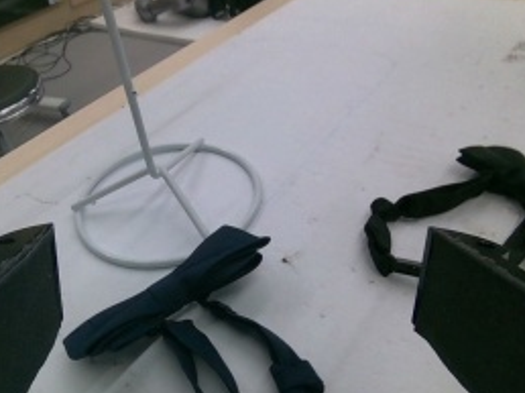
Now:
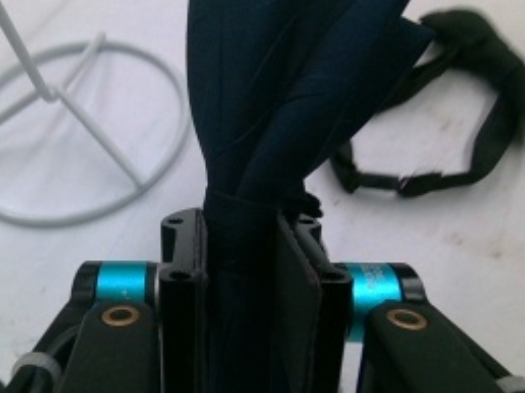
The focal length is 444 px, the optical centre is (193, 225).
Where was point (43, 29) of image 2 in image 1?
[156, 133]
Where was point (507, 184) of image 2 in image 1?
out of view
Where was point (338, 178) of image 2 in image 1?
[374, 262]
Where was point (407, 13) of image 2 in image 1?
[451, 145]
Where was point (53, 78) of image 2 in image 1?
[160, 162]
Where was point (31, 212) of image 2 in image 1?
[123, 256]
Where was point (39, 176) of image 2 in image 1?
[135, 232]
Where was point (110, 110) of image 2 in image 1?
[198, 193]
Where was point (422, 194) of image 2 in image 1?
hidden
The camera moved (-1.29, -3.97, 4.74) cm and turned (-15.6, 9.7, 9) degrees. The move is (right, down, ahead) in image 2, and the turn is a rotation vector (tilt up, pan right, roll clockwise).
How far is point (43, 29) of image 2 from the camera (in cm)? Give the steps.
Match in image 1: (156, 133)
Lens distortion: small
Without the rotation = (156, 133) rotated by (15.6, -9.7, -9) degrees = (44, 5)
Disparity in y = 5 − 29 = -24 px
Pixels from centre = 5 − 225 = -220 px
Depth = (focal length × move down − pixels from centre × move ahead) / disparity = (444 × (-3.97) − (-220) × 4.74) / (-24) = (-1762.68 − (-1042.8)) / (-24) = -719.88 / (-24) = 30.0 cm
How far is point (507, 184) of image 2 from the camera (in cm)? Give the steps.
Match in image 1: out of view, so can't triangulate
Estimated depth ≈ 20.6 cm
